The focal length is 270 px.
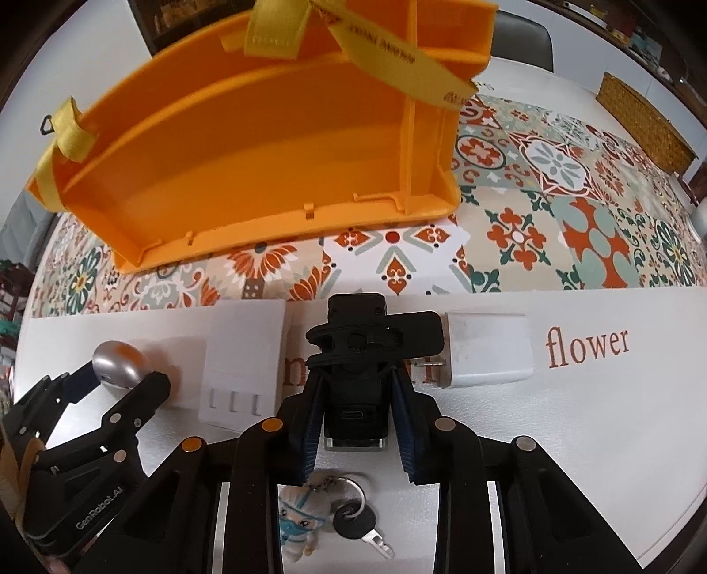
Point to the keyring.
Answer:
[305, 521]

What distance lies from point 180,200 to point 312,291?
10.8 cm

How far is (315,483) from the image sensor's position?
114 mm

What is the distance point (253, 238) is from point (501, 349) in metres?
0.160

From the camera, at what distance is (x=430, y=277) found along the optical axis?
6.32 inches

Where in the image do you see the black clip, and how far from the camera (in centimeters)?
(357, 349), 9.4 centimeters

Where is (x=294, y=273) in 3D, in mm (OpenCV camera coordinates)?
(-41, -20, 170)

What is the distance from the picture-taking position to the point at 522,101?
0.254m

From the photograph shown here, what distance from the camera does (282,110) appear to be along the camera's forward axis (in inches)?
3.87

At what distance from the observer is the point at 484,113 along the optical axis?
23.4cm

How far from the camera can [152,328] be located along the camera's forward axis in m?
0.166

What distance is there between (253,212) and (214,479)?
0.155 meters

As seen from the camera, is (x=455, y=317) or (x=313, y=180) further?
(x=313, y=180)

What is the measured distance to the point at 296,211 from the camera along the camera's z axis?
168mm

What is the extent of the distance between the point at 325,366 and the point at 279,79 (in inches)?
4.68

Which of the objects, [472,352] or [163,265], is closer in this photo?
[472,352]

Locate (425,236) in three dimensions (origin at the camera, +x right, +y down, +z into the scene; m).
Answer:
(0.045, -0.045, 0.172)

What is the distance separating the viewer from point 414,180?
15.0 centimetres

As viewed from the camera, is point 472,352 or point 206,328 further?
point 206,328
